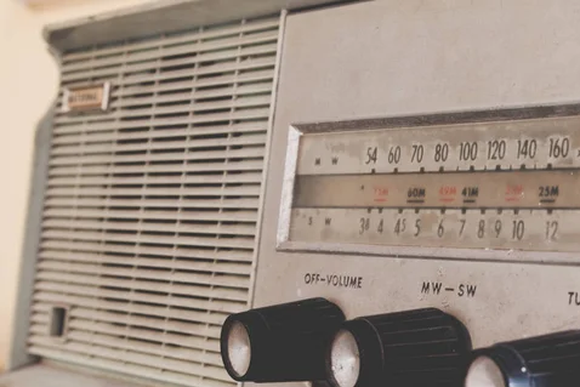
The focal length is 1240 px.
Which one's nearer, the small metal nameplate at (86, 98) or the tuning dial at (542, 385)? The tuning dial.
